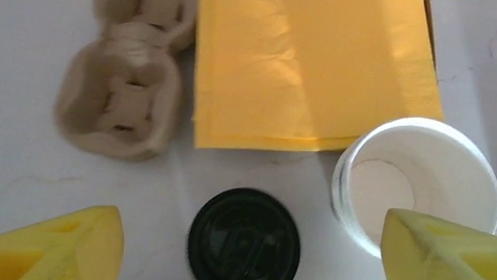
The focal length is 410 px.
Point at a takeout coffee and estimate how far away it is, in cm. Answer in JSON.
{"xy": [244, 246], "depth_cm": 33.5}
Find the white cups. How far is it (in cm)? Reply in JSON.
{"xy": [416, 185], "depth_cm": 33.2}
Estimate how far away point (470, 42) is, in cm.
43.2
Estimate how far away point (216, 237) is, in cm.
33.4
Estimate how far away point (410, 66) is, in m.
0.367
